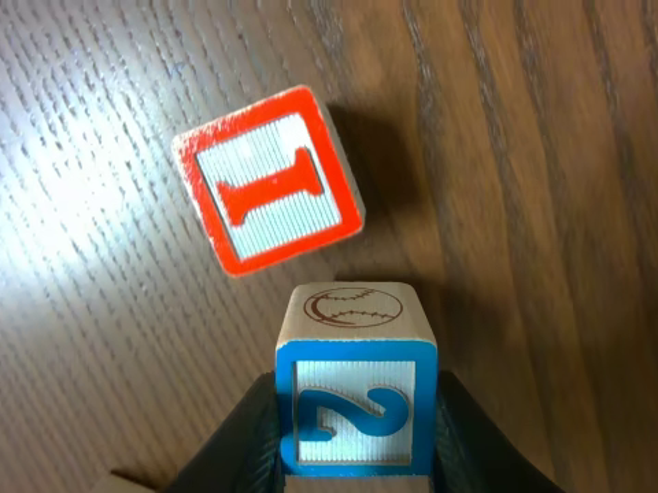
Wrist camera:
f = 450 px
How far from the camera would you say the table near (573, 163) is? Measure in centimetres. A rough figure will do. 11
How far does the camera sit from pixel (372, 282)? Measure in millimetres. 110
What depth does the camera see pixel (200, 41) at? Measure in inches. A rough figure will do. 4
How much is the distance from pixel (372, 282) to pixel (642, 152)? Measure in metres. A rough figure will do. 0.07
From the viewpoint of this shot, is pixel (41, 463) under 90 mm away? No
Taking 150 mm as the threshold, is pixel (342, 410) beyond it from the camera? No
